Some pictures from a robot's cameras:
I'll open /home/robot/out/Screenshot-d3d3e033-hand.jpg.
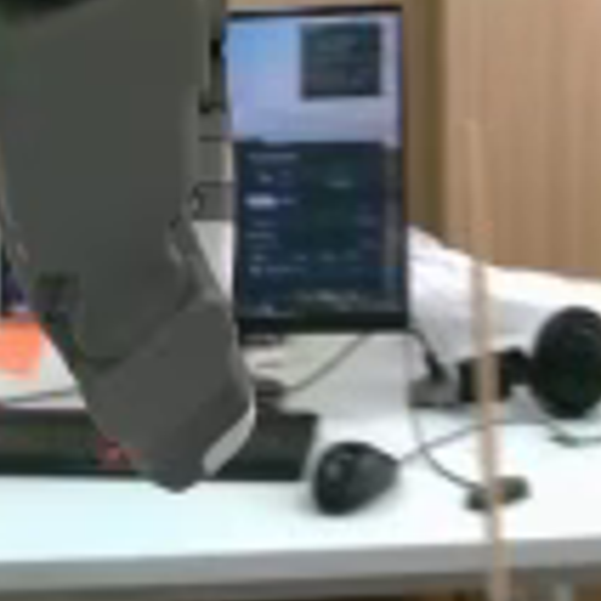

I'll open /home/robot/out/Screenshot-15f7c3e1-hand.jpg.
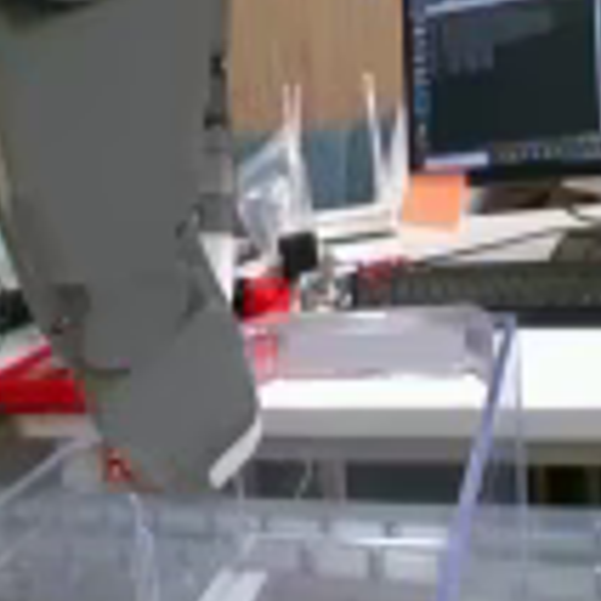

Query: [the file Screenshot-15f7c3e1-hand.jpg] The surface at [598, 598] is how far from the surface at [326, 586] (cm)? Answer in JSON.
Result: {"value_cm": 8.7}
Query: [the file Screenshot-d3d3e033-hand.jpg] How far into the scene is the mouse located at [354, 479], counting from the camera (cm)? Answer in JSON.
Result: {"value_cm": 72.8}
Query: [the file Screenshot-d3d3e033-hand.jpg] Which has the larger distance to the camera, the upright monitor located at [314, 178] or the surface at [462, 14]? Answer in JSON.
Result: {"value": "surface at [462, 14]"}
